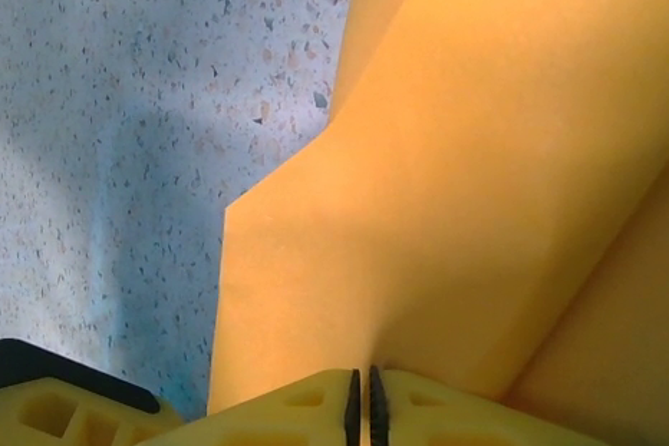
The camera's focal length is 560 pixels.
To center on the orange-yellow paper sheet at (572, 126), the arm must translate right.
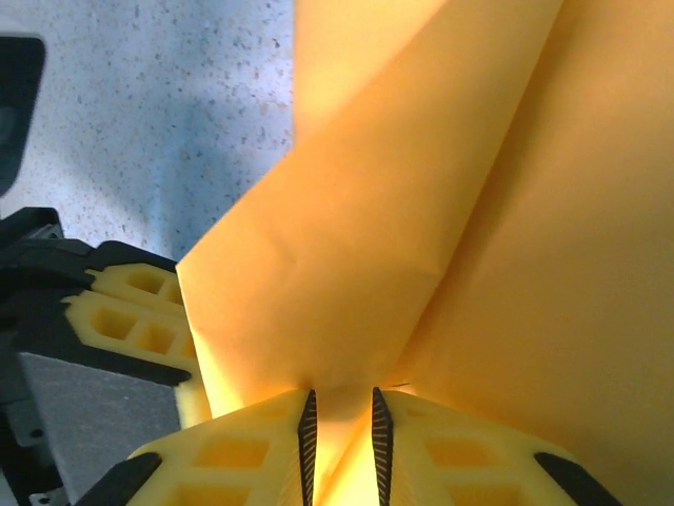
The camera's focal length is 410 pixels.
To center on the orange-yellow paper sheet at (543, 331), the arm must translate right.
